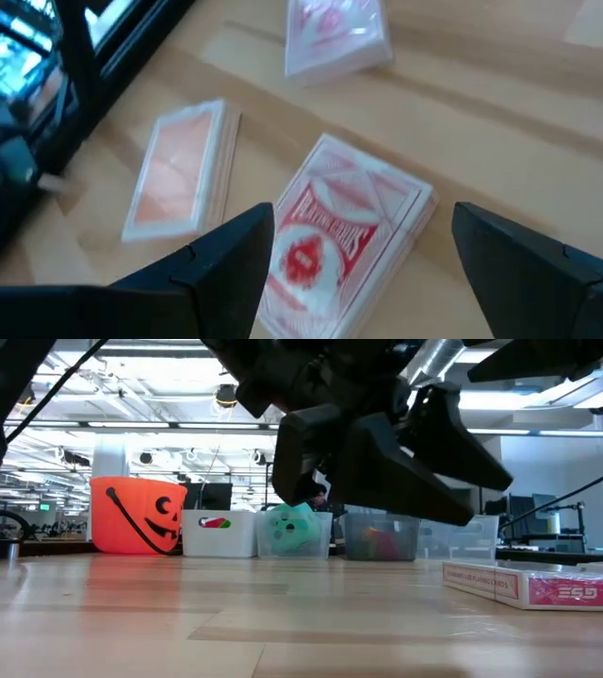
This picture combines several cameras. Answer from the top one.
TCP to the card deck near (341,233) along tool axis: 3.8 cm
